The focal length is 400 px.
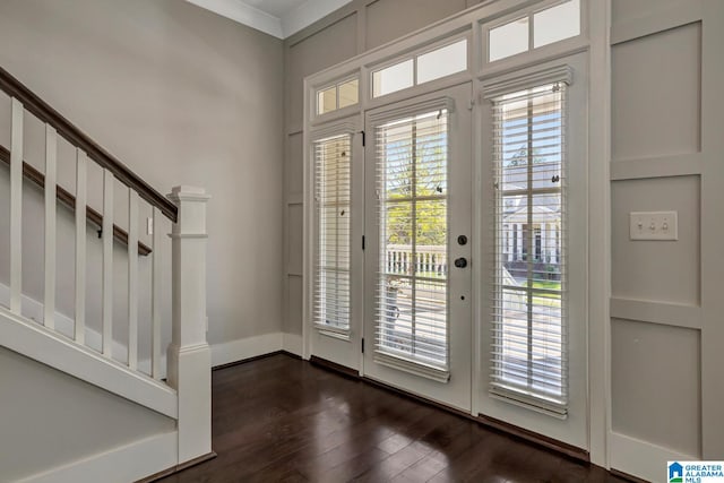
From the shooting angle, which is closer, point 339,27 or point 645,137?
point 645,137

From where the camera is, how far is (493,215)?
2357 millimetres

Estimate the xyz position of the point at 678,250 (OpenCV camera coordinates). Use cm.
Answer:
(143, 4, 179)

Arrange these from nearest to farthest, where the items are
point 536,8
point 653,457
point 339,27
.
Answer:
point 653,457
point 536,8
point 339,27

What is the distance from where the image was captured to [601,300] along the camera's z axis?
77.3 inches

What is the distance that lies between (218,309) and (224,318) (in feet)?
0.33

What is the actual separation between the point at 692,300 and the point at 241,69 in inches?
141

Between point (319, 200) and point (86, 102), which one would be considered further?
point (319, 200)

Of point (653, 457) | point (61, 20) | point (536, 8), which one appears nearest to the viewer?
point (653, 457)

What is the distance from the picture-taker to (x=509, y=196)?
229cm

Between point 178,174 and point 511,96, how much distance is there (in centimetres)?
250

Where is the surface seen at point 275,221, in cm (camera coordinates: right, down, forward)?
(-84, -20, 382)

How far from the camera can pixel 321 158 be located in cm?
348

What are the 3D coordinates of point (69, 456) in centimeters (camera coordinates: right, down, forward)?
(-124, 91, 168)

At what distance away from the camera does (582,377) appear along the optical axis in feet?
6.64

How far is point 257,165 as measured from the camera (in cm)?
367

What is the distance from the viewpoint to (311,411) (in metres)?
2.54

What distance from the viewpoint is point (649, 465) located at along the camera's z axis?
6.02 feet

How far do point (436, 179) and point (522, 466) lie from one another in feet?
5.54

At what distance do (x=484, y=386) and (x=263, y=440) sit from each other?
1325 millimetres

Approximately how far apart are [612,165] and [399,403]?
1902mm

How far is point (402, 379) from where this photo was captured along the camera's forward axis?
2826 mm

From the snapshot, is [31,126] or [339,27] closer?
[31,126]
